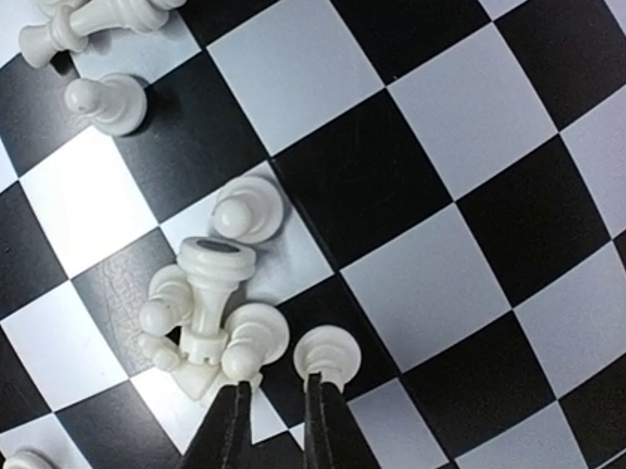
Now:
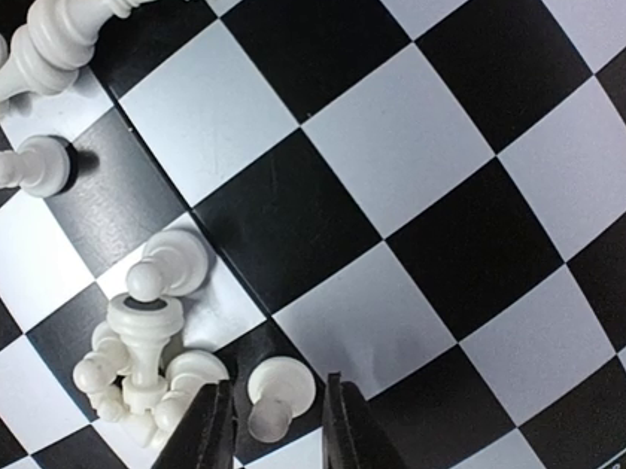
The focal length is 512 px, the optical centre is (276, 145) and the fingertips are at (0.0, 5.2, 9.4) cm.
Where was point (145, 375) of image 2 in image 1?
[208, 323]
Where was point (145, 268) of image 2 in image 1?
[235, 203]
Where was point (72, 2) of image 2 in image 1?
out of view
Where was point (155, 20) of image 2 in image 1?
out of view
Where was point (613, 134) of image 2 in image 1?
out of view
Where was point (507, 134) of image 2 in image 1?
[569, 115]
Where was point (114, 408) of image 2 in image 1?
[170, 357]
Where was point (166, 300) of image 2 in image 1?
[238, 246]
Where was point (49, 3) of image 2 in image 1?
out of view
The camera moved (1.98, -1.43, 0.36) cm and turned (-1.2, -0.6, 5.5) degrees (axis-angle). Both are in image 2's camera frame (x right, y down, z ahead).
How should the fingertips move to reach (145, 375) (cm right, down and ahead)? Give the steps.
Match in image 1: (208, 323)
Lens distortion: too large to triangulate
Depth ≈ 10.8 cm
Right of the camera ≈ -3.1 cm
Down from the camera ≈ 5.4 cm
From the fingertips = (right, down, depth) − fingertips = (-3.1, 5.4, 10.8) − (0.0, 5.2, 9.4) = (-3.1, 0.2, 1.4) cm
Between the fingers? maybe
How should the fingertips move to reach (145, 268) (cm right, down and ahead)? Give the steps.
Match in image 1: (235, 203)
Lens distortion: small
Without the rotation = (235, 203) rotated by (1.2, 0.6, -5.5) degrees = (246, 196)
Disparity in x = 246 − 145 = 101 px
Pixels from centre = 246 − 276 = -30 px
Depth = (focal length × move right − pixels from centre × move ahead) ÷ disparity = (512 × 1.98 − (-30) × 0.36) ÷ 101 = (1013.76 − (-10.8)) ÷ 101 = 1024.56 ÷ 101 = 10.1 cm
Right of the camera = (x − centre x) × depth ÷ focal length = (145 − 276) × 10.1 ÷ 512 = -2.6 cm
Down from the camera = (y − centre y) × depth ÷ focal length = (268 − 145) × 10.1 ÷ 512 = 2.4 cm
From the fingertips = (right, down, depth) − fingertips = (-2.6, 2.4, 10.1) − (0.0, 5.2, 9.4) = (-2.6, -2.8, 0.7) cm
Between the fingers? no
